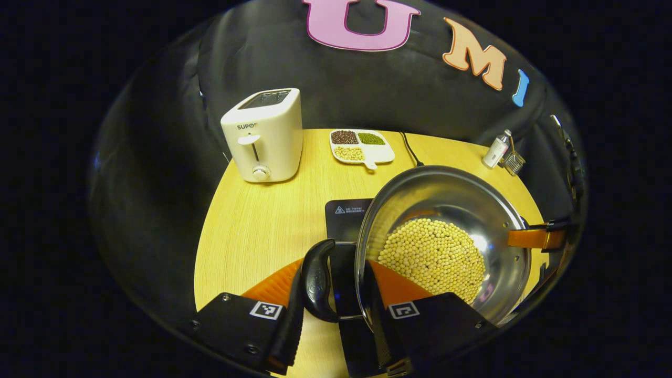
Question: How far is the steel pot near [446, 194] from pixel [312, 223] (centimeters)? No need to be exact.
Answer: 21

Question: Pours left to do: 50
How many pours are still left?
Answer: There are 50 pours left.

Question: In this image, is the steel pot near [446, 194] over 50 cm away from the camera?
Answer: no

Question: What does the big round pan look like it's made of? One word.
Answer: Metal

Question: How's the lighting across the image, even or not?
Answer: It's uneven, with the table brightly lit and the surroundings and image edges very dark.

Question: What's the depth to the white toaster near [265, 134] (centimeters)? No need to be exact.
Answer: 23

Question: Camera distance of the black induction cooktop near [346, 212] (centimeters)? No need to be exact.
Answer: 23

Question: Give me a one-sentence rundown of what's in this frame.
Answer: A gripper is at a wooden table holding a metal pan of pale yellow beans, with a white toaster and a divided dish of beans behind it.

